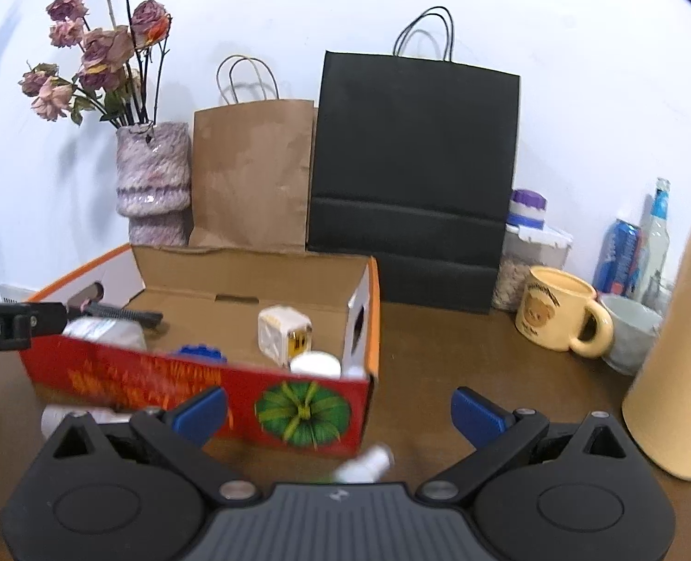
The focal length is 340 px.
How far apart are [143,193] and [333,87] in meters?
0.32

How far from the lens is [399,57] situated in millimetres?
362

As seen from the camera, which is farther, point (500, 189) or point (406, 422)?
point (500, 189)

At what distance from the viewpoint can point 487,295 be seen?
0.43 meters

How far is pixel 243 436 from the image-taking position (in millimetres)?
207

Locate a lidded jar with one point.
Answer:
[531,247]

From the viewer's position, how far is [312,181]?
0.42 m

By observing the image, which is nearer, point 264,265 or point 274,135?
point 264,265

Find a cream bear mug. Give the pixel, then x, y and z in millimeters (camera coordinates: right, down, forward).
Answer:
[559,314], at (250, 35, 345)

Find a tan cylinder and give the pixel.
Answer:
(678,362)

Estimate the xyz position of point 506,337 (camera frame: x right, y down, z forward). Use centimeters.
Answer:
(19.6, 6.6, 38.3)

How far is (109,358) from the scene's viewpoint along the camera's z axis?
0.19m

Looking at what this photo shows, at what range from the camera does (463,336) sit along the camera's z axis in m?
0.38

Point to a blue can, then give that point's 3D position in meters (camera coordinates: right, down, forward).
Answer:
(620, 260), at (0.463, -0.044, 0.445)

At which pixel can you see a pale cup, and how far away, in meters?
(631, 332), 0.289 meters

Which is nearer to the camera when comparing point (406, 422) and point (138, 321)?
point (406, 422)

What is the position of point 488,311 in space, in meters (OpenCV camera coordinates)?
(0.194, 0.039, 0.438)

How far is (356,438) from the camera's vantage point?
0.656 ft

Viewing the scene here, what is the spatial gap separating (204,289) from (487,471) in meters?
0.42

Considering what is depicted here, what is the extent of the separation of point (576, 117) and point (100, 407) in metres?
0.72

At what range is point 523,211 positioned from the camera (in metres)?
0.40

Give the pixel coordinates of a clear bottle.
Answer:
(656,247)

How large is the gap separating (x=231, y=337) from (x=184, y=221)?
0.30 metres
